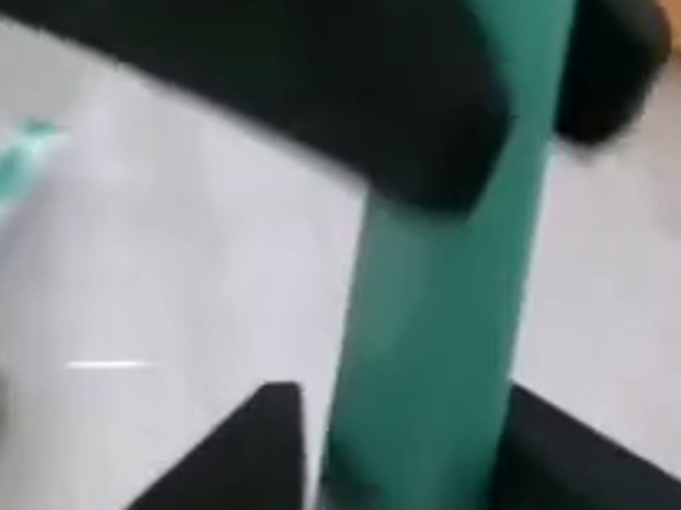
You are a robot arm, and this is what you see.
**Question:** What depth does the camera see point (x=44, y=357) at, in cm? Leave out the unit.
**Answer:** 28.0

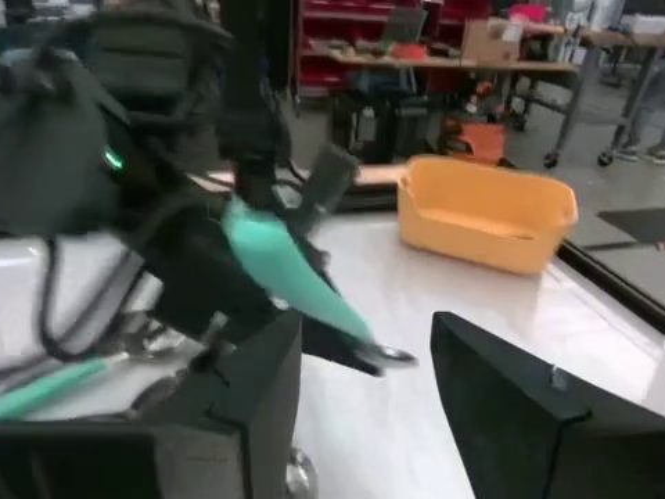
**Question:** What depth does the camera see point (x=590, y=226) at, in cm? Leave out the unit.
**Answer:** 260.9

